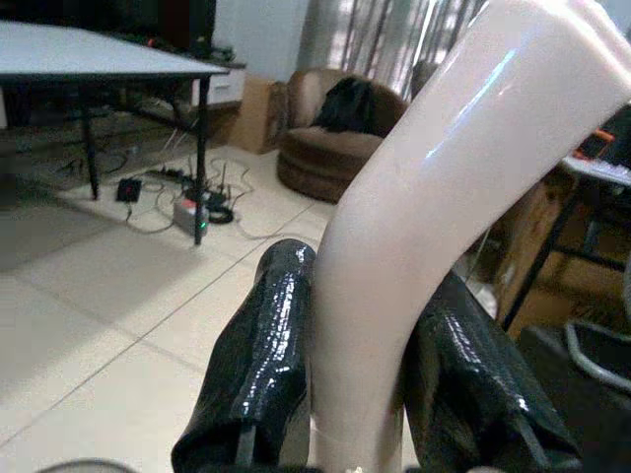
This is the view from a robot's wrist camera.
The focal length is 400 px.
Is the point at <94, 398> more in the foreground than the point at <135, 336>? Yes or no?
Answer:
Yes
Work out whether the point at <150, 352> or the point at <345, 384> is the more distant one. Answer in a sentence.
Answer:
Between the point at <345, 384> and the point at <150, 352>, the one that lies farther from the camera is the point at <150, 352>.
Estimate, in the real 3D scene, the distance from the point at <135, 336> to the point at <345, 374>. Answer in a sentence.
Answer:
From the point at <135, 336> to the point at <345, 374> it is 113.0 cm.
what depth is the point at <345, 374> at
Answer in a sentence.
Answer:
The estimated depth of the point at <345, 374> from the camera is 7.1 cm.
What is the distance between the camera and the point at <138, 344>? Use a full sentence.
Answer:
The camera's distance to the point at <138, 344> comes out to 103.9 cm.
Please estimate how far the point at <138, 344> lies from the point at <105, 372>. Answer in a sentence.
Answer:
The vector from the point at <138, 344> to the point at <105, 372> has a length of 10.8 cm.
